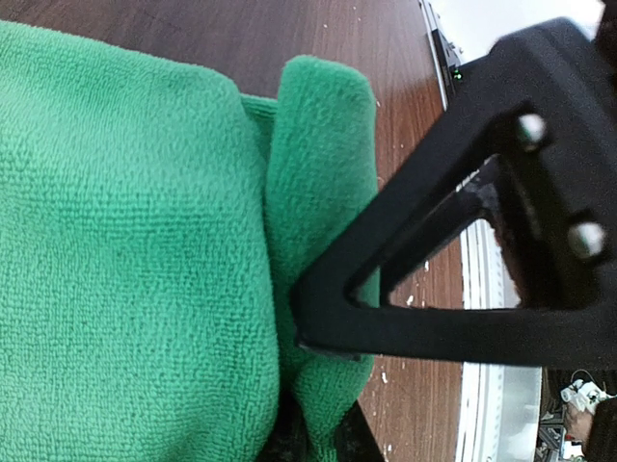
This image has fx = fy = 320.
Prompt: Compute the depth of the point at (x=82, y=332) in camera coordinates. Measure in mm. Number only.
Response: 51

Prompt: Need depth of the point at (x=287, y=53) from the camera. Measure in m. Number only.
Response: 0.135

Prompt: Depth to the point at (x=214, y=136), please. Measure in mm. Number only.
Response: 72

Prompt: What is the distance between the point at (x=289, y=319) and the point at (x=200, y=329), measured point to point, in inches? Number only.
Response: 0.9

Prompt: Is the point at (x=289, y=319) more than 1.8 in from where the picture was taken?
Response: Yes

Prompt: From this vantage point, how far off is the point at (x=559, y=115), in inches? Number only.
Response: 1.6

